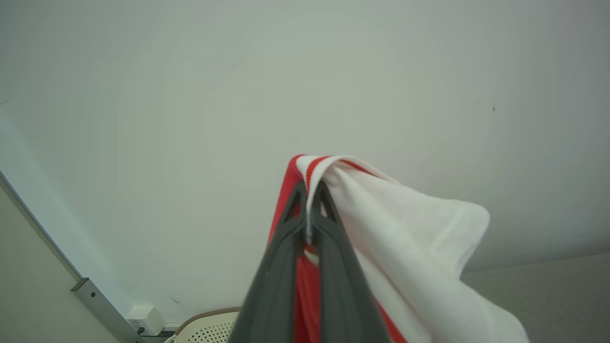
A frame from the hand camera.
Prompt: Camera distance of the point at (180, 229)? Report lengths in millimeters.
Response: Looks like 492 millimeters.

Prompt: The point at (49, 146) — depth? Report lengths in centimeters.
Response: About 45.2 centimeters.

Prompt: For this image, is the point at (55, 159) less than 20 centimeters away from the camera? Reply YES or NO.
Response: NO

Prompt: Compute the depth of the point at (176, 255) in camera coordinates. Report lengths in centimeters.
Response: 51.4 centimeters.

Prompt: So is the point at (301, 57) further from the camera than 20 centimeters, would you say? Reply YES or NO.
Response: YES

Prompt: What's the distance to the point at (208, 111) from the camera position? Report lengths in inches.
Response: That's 15.9 inches.

